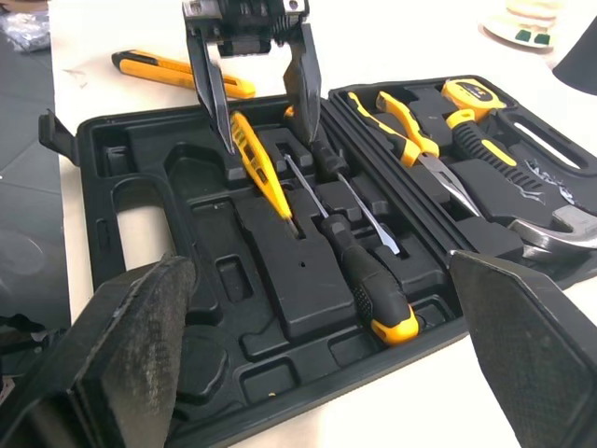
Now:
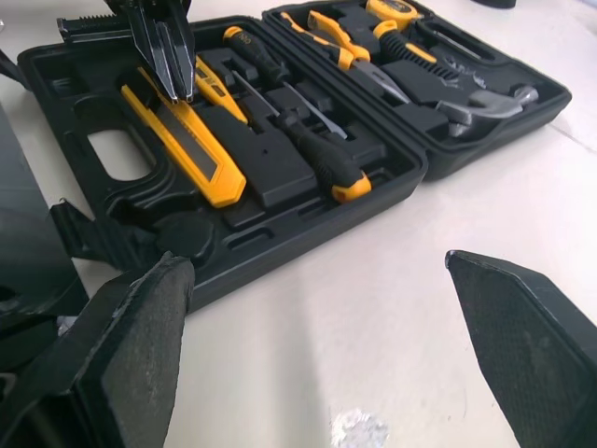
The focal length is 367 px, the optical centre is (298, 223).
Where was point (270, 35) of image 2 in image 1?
[332, 117]
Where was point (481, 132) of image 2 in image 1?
[564, 262]
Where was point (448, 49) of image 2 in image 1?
[531, 149]
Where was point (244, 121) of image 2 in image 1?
[287, 218]
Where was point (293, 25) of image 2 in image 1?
[359, 108]
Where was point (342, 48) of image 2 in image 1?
[409, 139]
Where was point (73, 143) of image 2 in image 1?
[102, 234]
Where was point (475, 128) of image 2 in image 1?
[555, 256]
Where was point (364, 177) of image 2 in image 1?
[411, 316]
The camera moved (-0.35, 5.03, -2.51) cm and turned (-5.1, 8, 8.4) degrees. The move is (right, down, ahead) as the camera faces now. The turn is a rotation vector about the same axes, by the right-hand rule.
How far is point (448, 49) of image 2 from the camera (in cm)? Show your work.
Match in image 1: (531, 149)
Lens distortion: small
Corrected for the turn = (531, 149) rotated by (5.1, -8, -8.4) degrees = (455, 93)
Disparity in y = 93 - 49 = 44 px
Pixels from centre = 93 - 223 = -130 px
Depth = (focal length × move down - pixels from centre × move ahead) / disparity = (367 × 5.03 - (-130) × (-2.51)) / 44 = (1846.01 - 326.3) / 44 = 1519.71 / 44 = 34.5 cm
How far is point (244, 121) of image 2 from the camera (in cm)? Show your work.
Match in image 1: (287, 218)
Lens distortion: small
Corrected for the turn = (287, 218) rotated by (5.1, -8, -8.4) degrees = (232, 190)
Disparity in y = 190 - 121 = 69 px
Pixels from centre = 190 - 223 = -33 px
Depth = (focal length × move down - pixels from centre × move ahead) / disparity = (367 × 5.03 - (-33) × (-2.51)) / 69 = (1846.01 - 82.83) / 69 = 1763.18 / 69 = 25.6 cm
